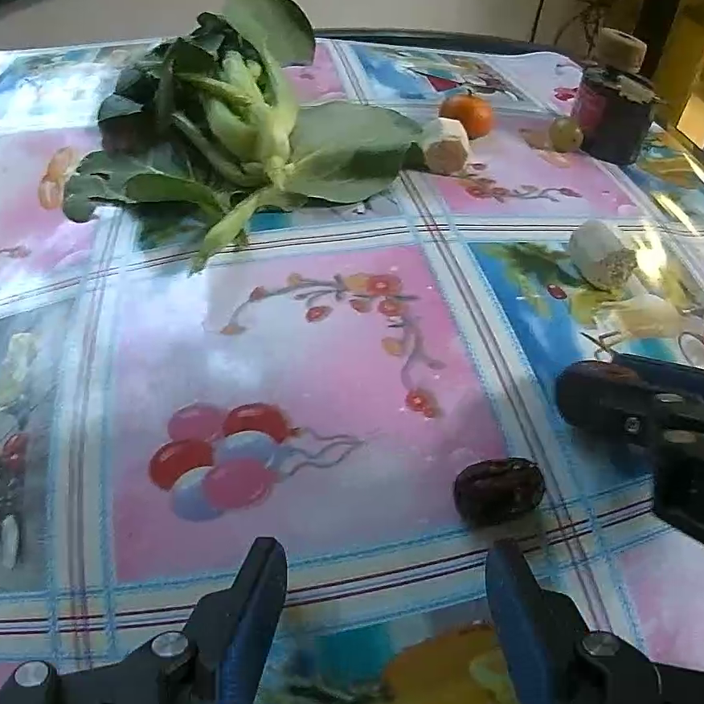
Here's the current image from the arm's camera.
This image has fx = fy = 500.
<question>How much jaw opening does the dark wrinkled date seen at 505,488 require, in m?</question>
<answer>approximately 0.016 m</answer>
